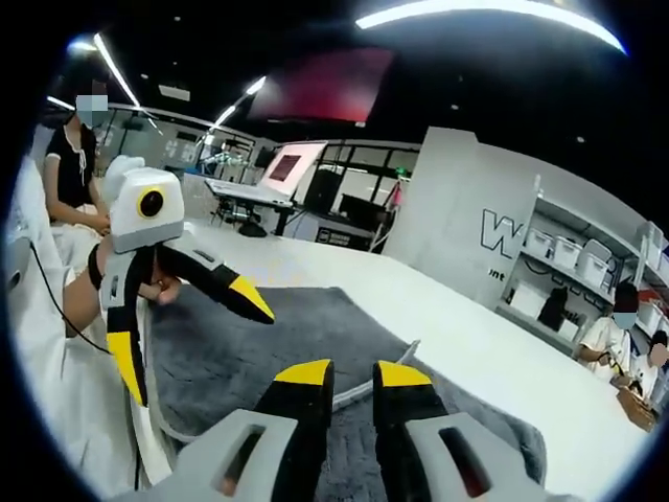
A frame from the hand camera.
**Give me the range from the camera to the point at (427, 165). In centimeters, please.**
269.2 cm

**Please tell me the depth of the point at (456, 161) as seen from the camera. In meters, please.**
2.451 m

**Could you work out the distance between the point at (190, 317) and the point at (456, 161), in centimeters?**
309.2 cm

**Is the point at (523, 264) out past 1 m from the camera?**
yes

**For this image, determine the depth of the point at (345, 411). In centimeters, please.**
17.2 cm

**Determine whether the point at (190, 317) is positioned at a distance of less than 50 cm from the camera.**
yes

